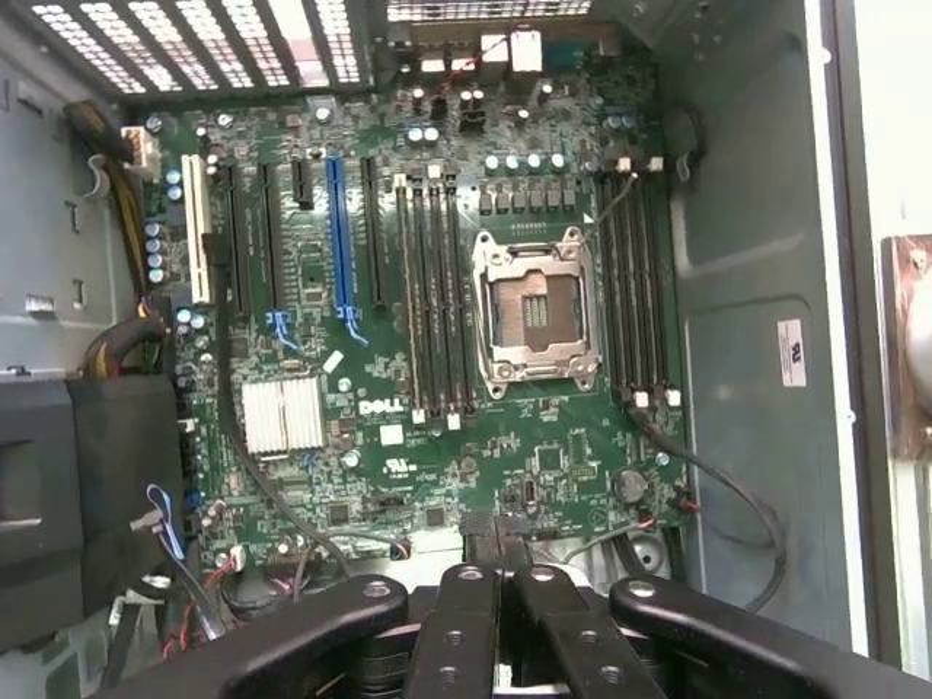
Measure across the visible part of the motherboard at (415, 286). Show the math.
Physical size ≈ 28.7 cm
Opposite edges: (393, 86), (444, 548)
Apparent size = √((444 - 393)² + (548 - 86)²) = 465 px
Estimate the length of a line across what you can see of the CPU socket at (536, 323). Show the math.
Physical size ≈ 8.4 cm
Opposite edges: (529, 244), (541, 379)
Apparent size = √((541 - 529)² + (379 - 244)²) = 136 px
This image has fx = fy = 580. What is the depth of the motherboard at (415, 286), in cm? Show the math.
Depth = focal length · physical size / apparent size = 580 · 28.7 / 465 = 35.8 cm
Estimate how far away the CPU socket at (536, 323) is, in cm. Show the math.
Depth = focal length · physical size / apparent size = 580 · 8.4 / 136 = 35.8 cm
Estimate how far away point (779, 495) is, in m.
0.275
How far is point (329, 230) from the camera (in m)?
0.348
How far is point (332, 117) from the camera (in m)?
0.350
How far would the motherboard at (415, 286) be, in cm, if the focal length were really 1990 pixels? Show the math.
Depth = focal length · physical size / apparent size = 1990 · 28.7 / 465 = 122.8 cm
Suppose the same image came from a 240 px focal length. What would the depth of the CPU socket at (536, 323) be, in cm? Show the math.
Depth = focal length · physical size / apparent size = 240 · 8.4 / 136 = 14.8 cm
